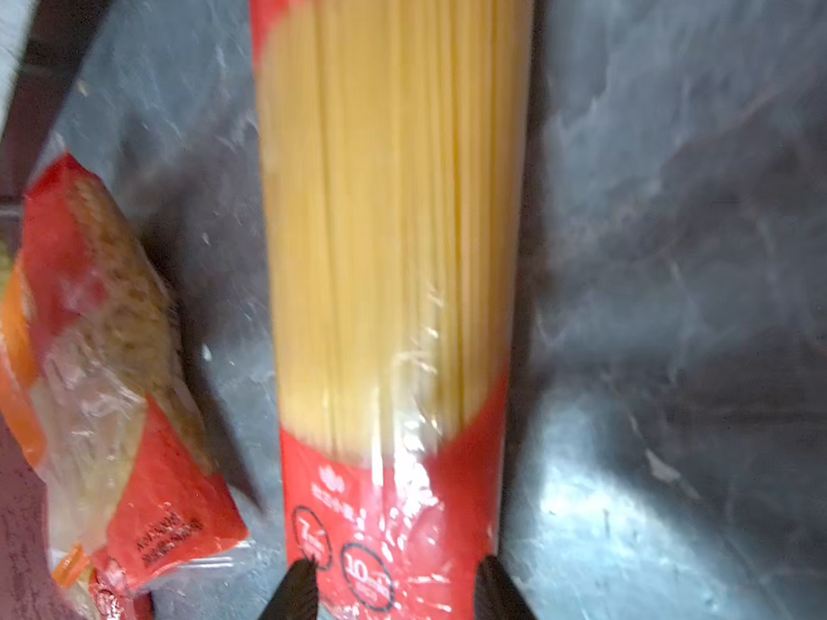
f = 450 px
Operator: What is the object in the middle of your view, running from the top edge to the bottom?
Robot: It is a clear and red pack of spaghetti.
Operator: How much farther forward along the gripper's pointing direction is the pack at pixel (393, 216) than the fingertips?
Robot: 40 mm
Operator: Sideways, where's the pack at pixel (393, 216) compared to the fingertips?
Robot: right: 3 mm
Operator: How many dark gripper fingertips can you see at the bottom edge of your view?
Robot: Two.
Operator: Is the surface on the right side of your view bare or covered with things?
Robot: The dark, marbled surface on the right is bare.
Operator: Should the gripper go up or down in the onboard camera view so it's aimed squarely at the pack at pixel (393, 216)?
Robot: up
